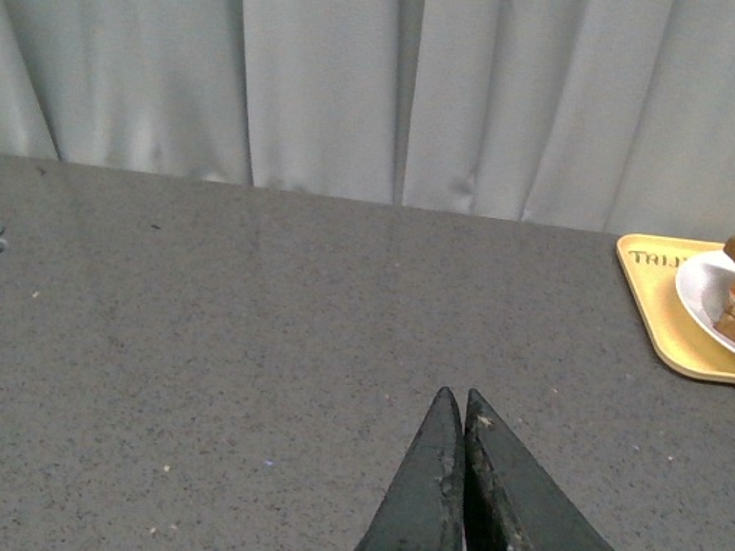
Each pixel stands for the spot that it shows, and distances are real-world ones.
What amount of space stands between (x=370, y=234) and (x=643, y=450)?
0.359 meters

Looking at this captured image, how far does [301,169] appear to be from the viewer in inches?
27.77

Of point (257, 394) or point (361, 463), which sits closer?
point (361, 463)

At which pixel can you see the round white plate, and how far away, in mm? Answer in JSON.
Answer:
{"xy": [702, 309], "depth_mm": 495}

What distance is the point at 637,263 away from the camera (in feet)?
1.966

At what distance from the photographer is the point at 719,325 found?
46.5cm

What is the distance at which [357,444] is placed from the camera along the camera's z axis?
390 mm

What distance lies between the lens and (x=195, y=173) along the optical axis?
2.458 feet

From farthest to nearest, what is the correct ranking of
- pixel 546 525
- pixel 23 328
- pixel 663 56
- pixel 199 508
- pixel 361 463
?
pixel 663 56 > pixel 23 328 > pixel 361 463 > pixel 199 508 > pixel 546 525

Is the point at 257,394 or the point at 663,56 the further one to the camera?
the point at 663,56

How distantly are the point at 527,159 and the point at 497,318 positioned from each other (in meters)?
0.212

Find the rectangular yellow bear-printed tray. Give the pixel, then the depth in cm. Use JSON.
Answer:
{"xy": [664, 326], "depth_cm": 50.6}

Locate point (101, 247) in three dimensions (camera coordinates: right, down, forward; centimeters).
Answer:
(-26.8, -2.8, 59.7)

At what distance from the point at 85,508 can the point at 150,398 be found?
9.4 cm

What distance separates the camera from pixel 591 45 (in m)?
0.550

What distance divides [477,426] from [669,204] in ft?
2.084

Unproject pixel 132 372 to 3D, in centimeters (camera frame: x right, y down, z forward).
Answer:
(-17.8, 7.4, 44.2)

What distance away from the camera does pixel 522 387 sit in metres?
0.445

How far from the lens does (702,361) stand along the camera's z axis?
46.6 cm
